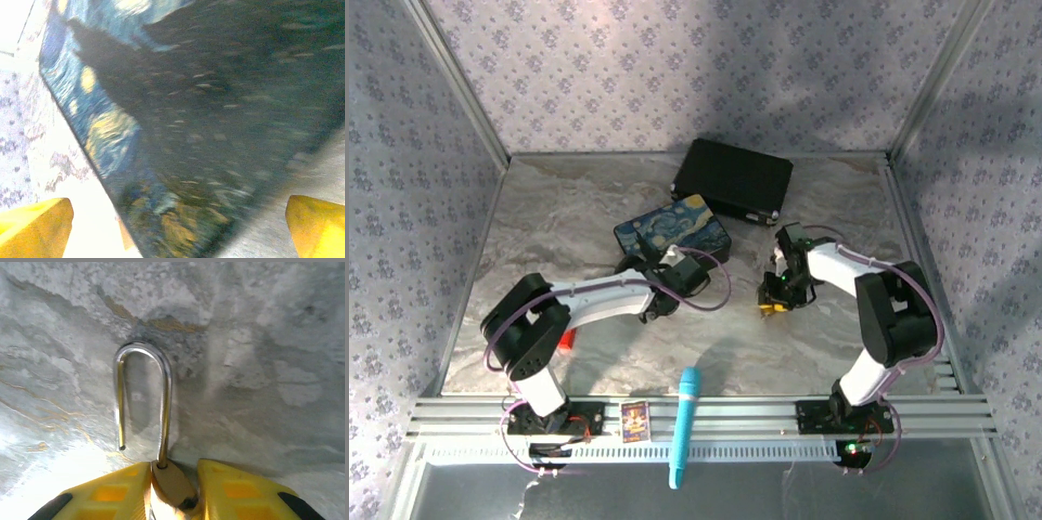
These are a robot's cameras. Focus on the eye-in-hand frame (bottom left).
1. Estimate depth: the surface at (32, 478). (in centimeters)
15.8cm.
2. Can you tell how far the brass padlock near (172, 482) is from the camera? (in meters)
0.088m.
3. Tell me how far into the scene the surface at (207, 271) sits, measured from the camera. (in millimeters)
58mm.
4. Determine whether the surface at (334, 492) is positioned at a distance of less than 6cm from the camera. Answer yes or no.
No.
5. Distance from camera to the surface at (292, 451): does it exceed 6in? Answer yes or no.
No.
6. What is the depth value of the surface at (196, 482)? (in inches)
3.9in.
